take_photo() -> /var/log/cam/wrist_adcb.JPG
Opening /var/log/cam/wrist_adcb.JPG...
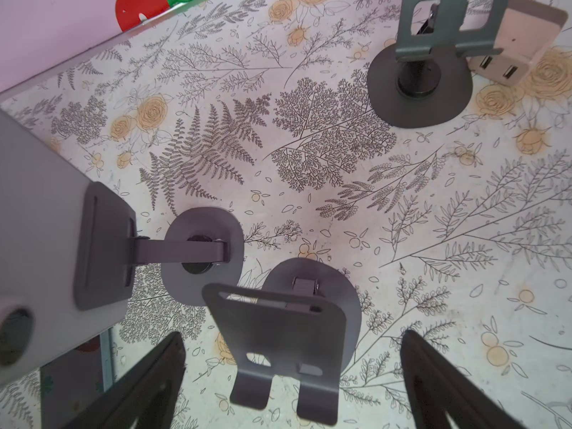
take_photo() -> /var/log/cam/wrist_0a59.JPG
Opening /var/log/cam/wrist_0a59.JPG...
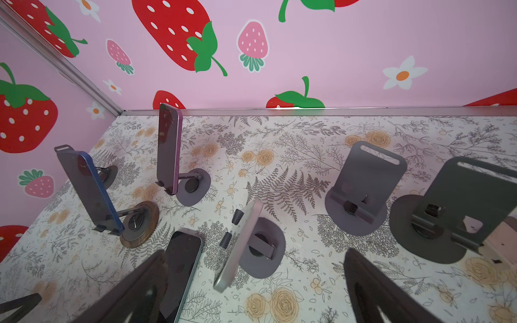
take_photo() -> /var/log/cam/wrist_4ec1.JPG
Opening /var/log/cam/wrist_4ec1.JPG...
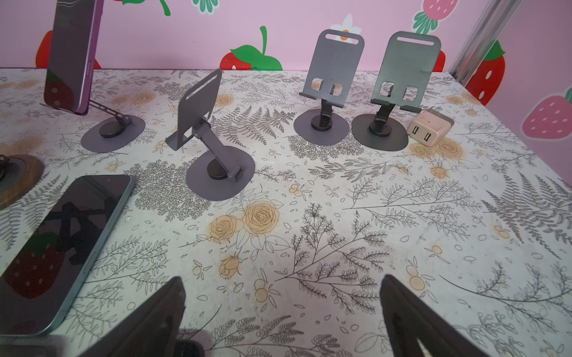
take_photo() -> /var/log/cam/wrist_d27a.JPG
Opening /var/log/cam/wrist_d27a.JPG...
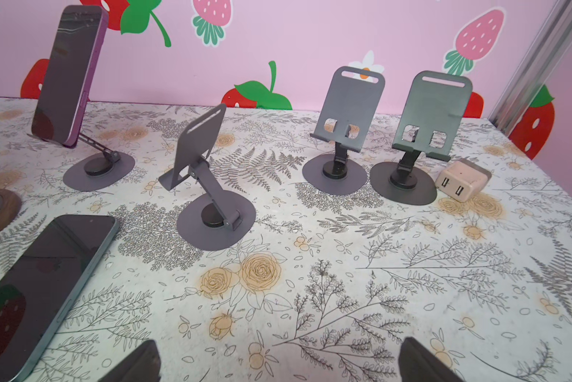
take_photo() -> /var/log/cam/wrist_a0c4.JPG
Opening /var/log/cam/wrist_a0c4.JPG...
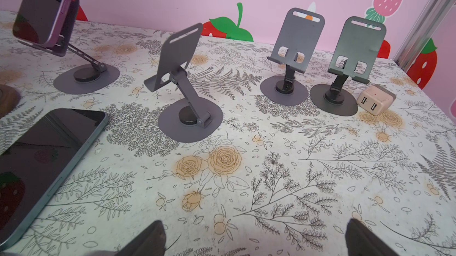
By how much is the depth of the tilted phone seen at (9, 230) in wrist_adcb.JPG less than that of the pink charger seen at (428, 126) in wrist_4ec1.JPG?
8.0 inches.
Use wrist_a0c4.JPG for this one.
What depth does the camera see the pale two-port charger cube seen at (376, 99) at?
11.7 inches.
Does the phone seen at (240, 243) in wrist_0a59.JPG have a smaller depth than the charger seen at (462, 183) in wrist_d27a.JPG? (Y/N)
Y.
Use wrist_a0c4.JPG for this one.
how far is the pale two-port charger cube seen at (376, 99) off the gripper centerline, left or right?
7.8 inches right.
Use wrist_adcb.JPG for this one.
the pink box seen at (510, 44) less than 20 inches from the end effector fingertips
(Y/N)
Y.
